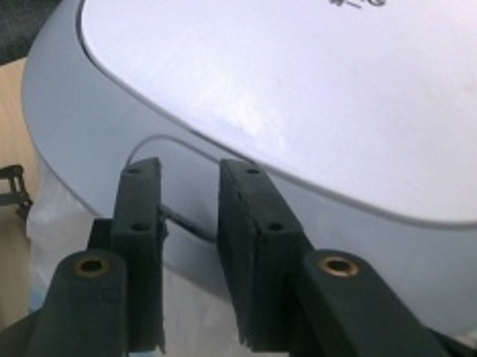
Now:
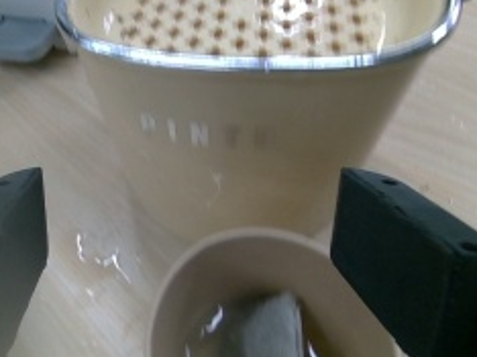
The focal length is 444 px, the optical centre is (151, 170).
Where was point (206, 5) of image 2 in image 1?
out of view
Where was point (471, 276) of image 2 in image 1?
on the gripper
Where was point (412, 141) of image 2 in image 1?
out of view
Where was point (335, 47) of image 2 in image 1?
out of view
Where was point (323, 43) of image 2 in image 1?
out of view
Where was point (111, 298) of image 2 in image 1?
out of view
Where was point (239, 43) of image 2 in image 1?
out of view
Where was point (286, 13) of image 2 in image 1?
out of view
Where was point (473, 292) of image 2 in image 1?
on the gripper
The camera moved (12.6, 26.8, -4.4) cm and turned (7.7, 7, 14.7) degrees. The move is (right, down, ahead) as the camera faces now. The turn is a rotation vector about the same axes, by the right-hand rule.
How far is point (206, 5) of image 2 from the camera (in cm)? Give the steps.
Same point in image 1: out of view, so can't triangulate
Depth ≈ 20.0 cm
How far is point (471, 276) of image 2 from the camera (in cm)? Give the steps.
Same point in image 1: it moves with the camera, so can't triangulate
Depth ≈ 6.6 cm
